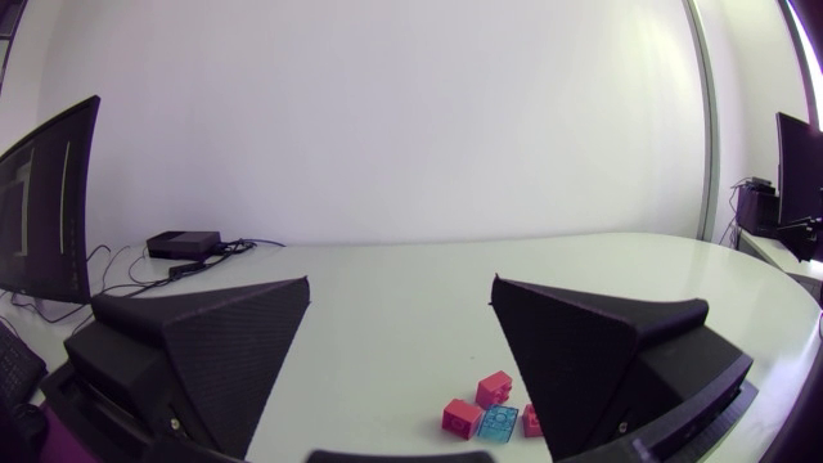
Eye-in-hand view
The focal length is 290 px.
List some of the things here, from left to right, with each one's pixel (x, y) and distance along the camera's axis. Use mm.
- black box: [196, 246], 646 mm
- red plastic cube: [461, 418], 206 mm
- red plastic cube: [495, 389], 236 mm
- translucent blue cube: [498, 425], 201 mm
- red plastic cube: [531, 425], 193 mm

